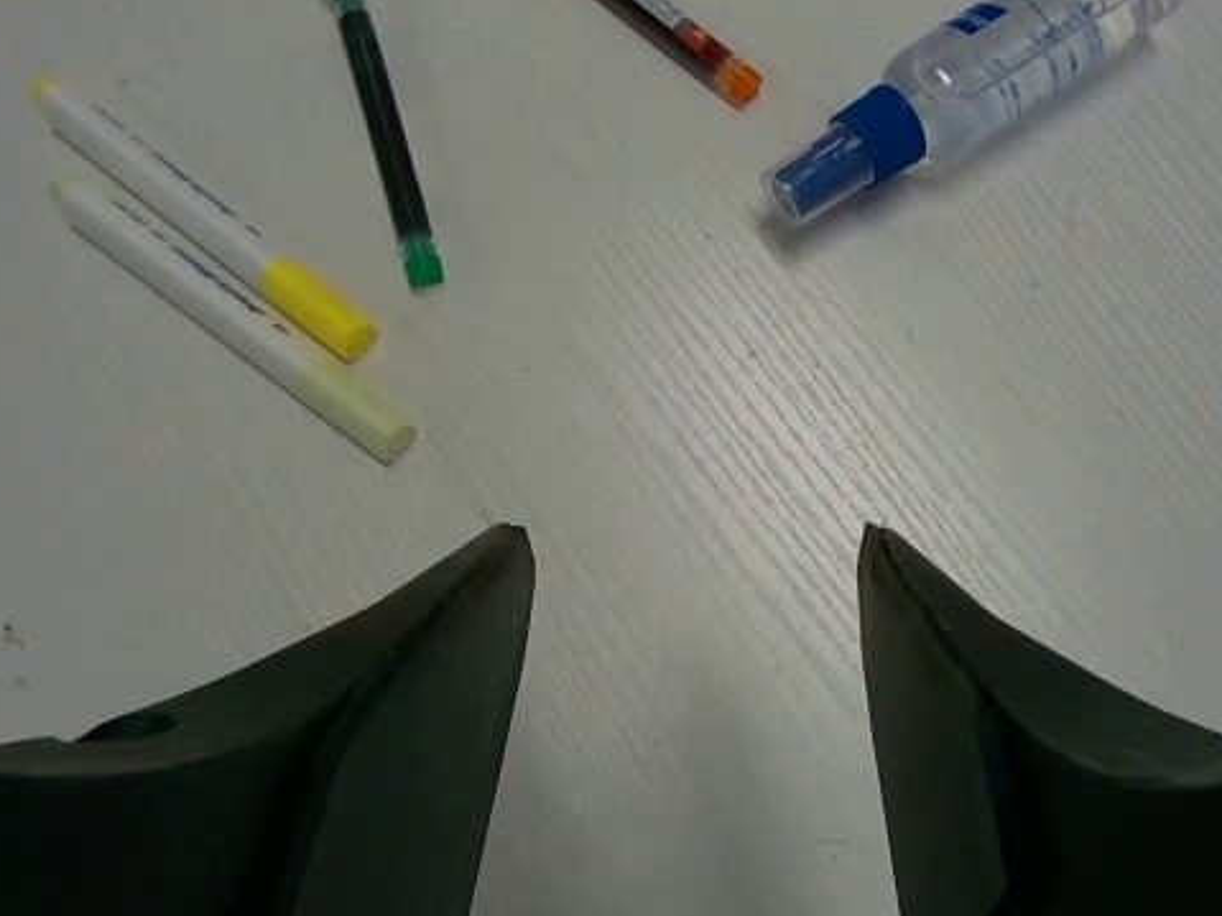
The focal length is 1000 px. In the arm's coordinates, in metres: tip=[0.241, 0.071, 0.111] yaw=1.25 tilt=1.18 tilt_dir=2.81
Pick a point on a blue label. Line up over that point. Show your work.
Blue label: pixel (978, 19)
Spot straight below the gripper: (698, 626)
Error right in the image ≈ 0.071 m
Error up in the image ≈ 0.154 m
Image right, in the arm's axes = (cos(yaw), sin(yaw)) = (cos(1.25), sin(1.25)) = (0.315, 0.949)
Image up, in the arm's axes = (-sin(yaw), cos(yaw)) = (-0.949, 0.315)
Move = error right · image right + error up · image up = 0.071 · (0.315, 0.949) + 0.154 · (-0.949, 0.315) = (-0.124, 0.116) m
Target = tip + move = (0.241, 0.071) + (-0.124, 0.116) = (0.117, 0.187) m
Length of the move = √((-0.124)² + 0.116²) = 0.170 m
Lined up before the move (within 0.02 m)? 0.170 ≥ 0.02, so no
